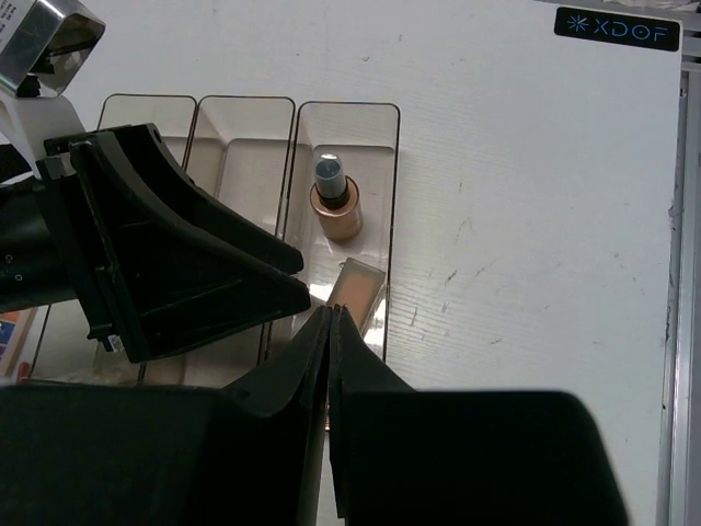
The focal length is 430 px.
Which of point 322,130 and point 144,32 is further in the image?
point 144,32

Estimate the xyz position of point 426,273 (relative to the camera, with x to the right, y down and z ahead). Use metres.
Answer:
(0.061, 0.003, 0.347)

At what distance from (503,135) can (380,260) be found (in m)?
0.157

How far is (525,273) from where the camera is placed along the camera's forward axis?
34.1 cm

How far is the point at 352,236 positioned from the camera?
1.150ft

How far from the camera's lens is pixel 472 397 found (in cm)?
3.4

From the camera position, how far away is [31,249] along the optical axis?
0.183m

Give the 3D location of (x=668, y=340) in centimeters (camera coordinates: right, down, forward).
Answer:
(24.0, 5.3, 32.0)

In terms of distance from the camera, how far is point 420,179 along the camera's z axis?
0.370 meters

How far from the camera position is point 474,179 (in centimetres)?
36.6

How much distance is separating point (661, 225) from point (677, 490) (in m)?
0.197

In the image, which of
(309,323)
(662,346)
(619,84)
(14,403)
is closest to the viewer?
(14,403)

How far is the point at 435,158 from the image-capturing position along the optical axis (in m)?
0.374

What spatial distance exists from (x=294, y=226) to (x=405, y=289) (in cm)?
10.8

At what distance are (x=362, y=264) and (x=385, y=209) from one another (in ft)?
0.217

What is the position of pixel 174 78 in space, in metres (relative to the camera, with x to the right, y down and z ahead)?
(-0.173, -0.187, 0.417)

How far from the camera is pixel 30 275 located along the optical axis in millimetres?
187

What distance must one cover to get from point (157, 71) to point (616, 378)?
1.601ft

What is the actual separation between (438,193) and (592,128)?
14.8 cm

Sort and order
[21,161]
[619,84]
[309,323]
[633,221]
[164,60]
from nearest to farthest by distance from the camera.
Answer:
1. [309,323]
2. [21,161]
3. [633,221]
4. [619,84]
5. [164,60]

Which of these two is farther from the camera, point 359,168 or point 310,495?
point 359,168

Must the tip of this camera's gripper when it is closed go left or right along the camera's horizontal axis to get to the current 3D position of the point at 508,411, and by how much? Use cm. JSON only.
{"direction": "right", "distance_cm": 1.9}

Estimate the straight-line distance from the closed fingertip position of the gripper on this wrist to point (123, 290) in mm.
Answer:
96

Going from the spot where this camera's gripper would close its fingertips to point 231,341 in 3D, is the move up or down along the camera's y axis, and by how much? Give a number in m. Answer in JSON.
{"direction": "down", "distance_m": 0.041}

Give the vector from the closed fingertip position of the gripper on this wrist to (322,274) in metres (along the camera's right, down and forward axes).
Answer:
(-0.017, -0.012, 0.203)

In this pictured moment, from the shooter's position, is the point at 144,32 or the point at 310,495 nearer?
the point at 310,495

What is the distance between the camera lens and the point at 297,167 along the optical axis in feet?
1.242
